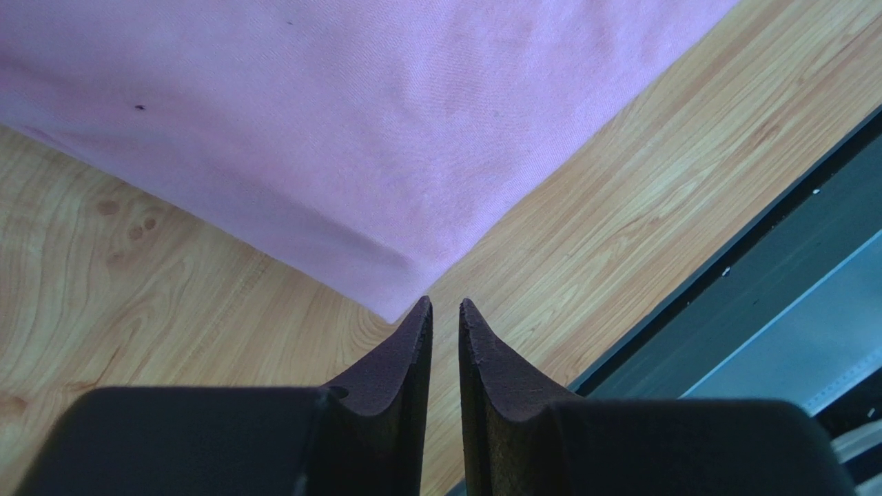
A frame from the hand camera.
Determine the left-right offset of the pink cloth seen at (347, 125) from the fingertips. Measure in centimeters. Answer: Something like 3 centimeters to the left.
